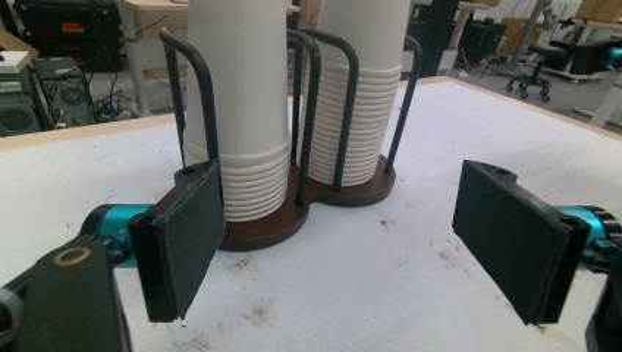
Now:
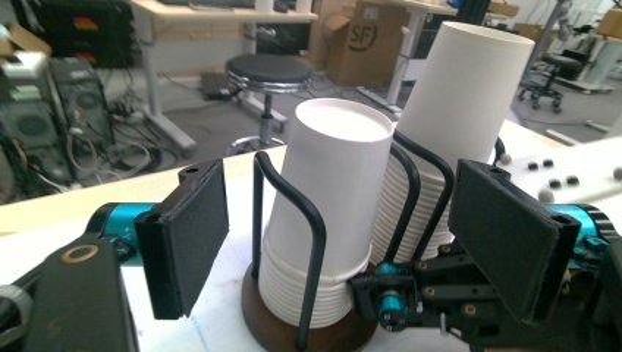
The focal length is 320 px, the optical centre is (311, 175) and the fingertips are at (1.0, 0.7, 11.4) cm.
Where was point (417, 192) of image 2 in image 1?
[318, 73]
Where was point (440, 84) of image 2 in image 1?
out of view
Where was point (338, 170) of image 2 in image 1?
[225, 30]
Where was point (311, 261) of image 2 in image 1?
[205, 126]
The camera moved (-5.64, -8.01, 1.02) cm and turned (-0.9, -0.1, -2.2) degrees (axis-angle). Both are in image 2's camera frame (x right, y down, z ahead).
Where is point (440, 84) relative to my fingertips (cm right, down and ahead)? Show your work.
In image 1: out of view, so can't triangulate
Depth ≈ 19.5 cm
Right of the camera = (x - centre x) * depth / focal length = (440 - 311) * 19.5 / 320 = 7.9 cm
Down from the camera = (y - centre y) * depth / focal length = (84 - 175) * 19.5 / 320 = -5.5 cm
From the fingertips = (right, down, depth) - fingertips = (7.9, -5.5, 19.5) - (1.0, 0.7, 11.4) = (6.9, -6.2, 8.1) cm
Between the fingers? no
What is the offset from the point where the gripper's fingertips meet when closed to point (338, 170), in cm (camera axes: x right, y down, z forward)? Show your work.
In image 1: (225, 30)
Lens distortion: small
Corrected for the turn = (225, 30) rotated by (0.9, 0.1, 2.2) degrees = (231, 21)
Disparity in y = 21 - 170 = -149 px
Pixels from centre = 21 - 175 = -154 px
Depth = (focal length * move down - pixels from centre * move ahead) / disparity = (320 * (-8.01) - (-154) * 1.02) / (-149) = (-2563.2 - (-157.08)) / (-149) = -2406.12 / (-149) = 16.1 cm
Right of the camera = (x - centre x) * depth / focal length = (338 - 311) * 16.1 / 320 = 1.4 cm
Down from the camera = (y - centre y) * depth / focal length = (170 - 175) * 16.1 / 320 = -0.3 cm
From the fingertips = (right, down, depth) - fingertips = (1.4, -0.3, 16.1) - (1.0, 0.7, 11.4) = (0.4, -1.0, 4.7) cm
Between the fingers? no
